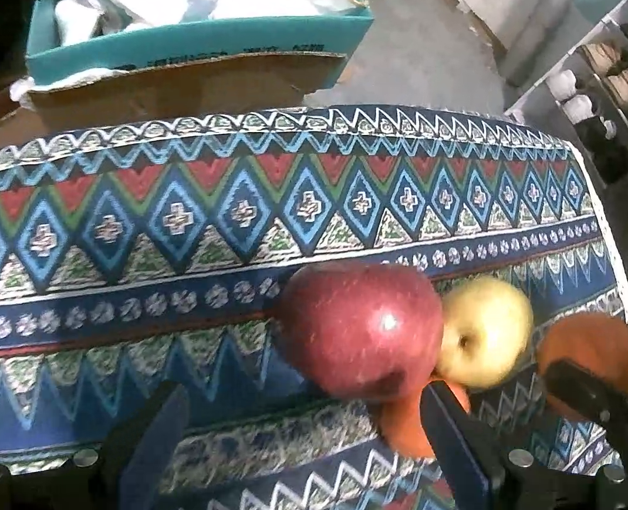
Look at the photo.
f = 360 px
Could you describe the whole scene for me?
Several pieces of fruit, including a large red one, a yellow one and orange ones, sit on a patterned blue cloth, with dark gripper fingers reaching in from the bottom. Behind them is a teal box with pale items inside. Shoes rest on a rack in the background at the upper right.
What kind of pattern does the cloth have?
Geometric diamonds, zigzags and triangles
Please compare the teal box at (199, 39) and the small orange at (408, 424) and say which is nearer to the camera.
The small orange
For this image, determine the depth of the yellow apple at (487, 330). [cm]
Around 15.3 cm
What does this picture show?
It shows a gripper near a small group of red, yellow and orange fruit on a colorful patterned cloth.
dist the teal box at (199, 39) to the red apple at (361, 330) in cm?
Around 29.1 cm
